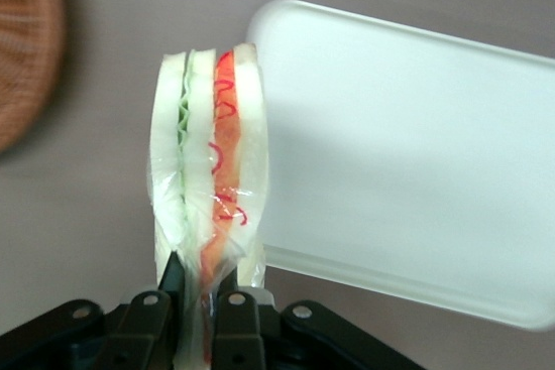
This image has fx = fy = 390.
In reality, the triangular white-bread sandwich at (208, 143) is 4.7 cm wide.
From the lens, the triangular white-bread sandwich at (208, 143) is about 15.8 cm away.
